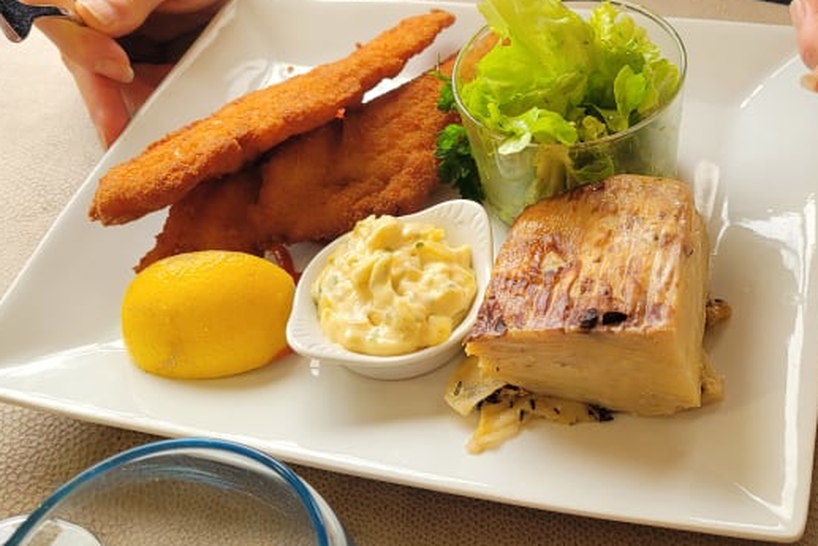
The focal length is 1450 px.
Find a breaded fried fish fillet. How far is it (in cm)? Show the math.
Pixel: (257, 124)
Endpoints: (89, 212), (453, 16)
Apparent span = sqrt((453 - 89)^2 + (212 - 16)^2) = 413 px
Physical span: about 15.4 cm
Distance = focal length * physical span / apparent span = 1450 * 15.4 / 413 = 54.1 cm
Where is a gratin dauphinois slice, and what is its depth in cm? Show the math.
Pixel: (602, 298)
Endpoints: (513, 383), (693, 206)
Apparent span = sqrt((693 - 513)^2 + (383 - 206)^2) = 252 px
Physical span: about 7.6 cm
Distance = focal length * physical span / apparent span = 1450 * 7.6 / 252 = 43.7 cm
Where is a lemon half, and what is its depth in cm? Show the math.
Pixel: (206, 314)
Endpoints: (121, 328), (291, 301)
Apparent span = sqrt((291 - 121)^2 + (328 - 301)^2) = 172 px
Physical span: about 5.7 cm
Distance = focal length * physical span / apparent span = 1450 * 5.7 / 172 = 48.1 cm
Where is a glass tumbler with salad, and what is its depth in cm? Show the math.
Pixel: (567, 92)
Endpoints: (459, 108), (684, 70)
Apparent span = sqrt((684 - 459)^2 + (108 - 70)^2) = 228 px
Physical span: about 8.0 cm
Distance = focal length * physical span / apparent span = 1450 * 8.0 / 228 = 50.9 cm
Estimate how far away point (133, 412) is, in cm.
46.1
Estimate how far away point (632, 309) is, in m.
0.424
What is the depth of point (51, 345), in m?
0.491
